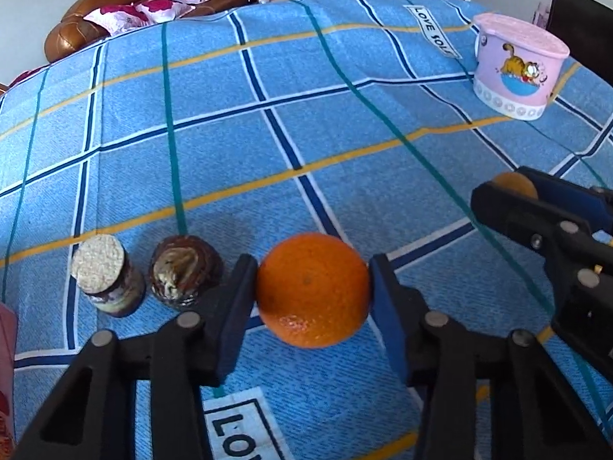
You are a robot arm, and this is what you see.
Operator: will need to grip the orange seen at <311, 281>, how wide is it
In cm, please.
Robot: 4.3 centimeters
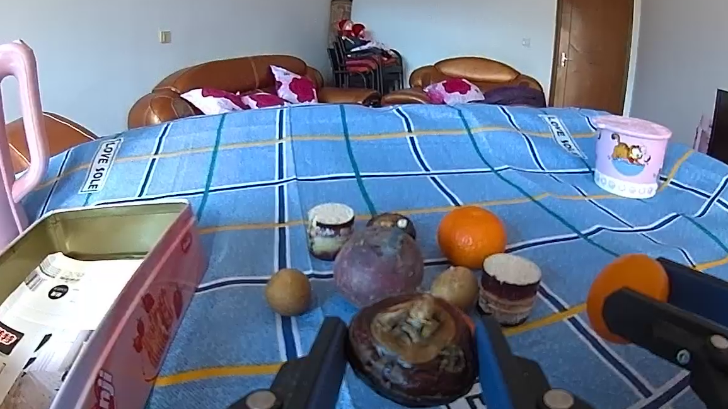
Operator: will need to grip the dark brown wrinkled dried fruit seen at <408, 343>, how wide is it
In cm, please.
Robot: 3.6 centimeters
